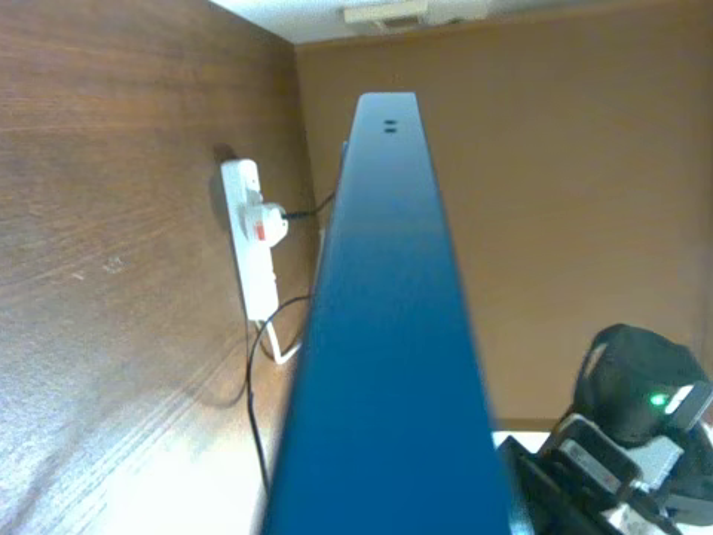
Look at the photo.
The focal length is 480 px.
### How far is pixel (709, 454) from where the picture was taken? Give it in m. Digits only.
0.334

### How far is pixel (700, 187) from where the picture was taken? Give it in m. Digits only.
0.829

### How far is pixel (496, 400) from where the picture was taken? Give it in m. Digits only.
1.038

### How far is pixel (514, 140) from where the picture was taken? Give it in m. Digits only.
0.889

